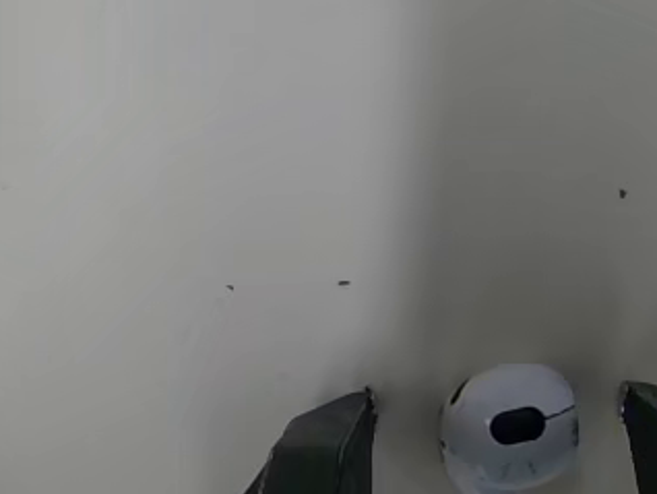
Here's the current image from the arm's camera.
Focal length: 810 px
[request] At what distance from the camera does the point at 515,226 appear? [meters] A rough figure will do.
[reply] ~0.09 m
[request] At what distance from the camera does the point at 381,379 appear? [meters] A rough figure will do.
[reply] ~0.10 m
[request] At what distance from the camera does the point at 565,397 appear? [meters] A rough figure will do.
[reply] ~0.09 m
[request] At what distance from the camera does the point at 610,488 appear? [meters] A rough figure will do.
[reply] ~0.10 m
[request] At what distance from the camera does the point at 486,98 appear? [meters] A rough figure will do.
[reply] ~0.09 m
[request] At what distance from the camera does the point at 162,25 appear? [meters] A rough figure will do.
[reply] ~0.09 m
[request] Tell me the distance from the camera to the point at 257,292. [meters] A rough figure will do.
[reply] ~0.10 m
